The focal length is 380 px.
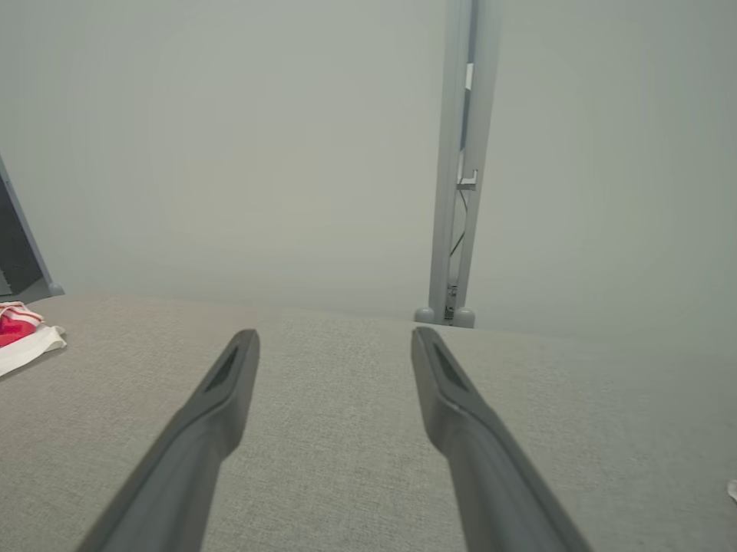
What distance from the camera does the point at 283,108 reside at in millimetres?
639

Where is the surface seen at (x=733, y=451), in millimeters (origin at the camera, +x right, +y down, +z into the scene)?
(269, 129, 295)

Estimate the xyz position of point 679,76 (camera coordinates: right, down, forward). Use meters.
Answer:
(0.418, -0.270, 0.536)

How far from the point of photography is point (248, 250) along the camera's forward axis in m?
0.766

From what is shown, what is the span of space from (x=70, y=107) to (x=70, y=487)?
29.82 inches

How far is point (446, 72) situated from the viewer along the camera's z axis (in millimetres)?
586

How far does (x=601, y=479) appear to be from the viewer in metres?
0.266

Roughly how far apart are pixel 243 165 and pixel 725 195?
30.07 inches

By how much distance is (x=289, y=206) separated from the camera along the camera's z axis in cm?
71.3

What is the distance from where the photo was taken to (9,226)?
133.6 cm

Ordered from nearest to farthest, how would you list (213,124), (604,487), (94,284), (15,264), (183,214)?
(604,487) < (213,124) < (183,214) < (94,284) < (15,264)

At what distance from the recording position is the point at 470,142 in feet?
2.061

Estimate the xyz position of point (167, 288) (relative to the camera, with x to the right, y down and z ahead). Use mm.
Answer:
(-465, 30, 838)

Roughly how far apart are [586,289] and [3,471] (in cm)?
79.0

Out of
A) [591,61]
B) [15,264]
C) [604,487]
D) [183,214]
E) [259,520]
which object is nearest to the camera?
[259,520]

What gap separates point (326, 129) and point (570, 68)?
37.0cm

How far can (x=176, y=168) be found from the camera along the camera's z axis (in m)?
0.713

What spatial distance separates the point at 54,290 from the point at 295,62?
0.847m

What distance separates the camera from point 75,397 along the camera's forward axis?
324mm

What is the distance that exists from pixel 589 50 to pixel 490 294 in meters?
0.401

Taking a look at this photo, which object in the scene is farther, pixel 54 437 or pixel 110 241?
pixel 110 241

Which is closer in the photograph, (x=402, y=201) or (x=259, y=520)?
(x=259, y=520)

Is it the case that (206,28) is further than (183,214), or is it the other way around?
(183,214)
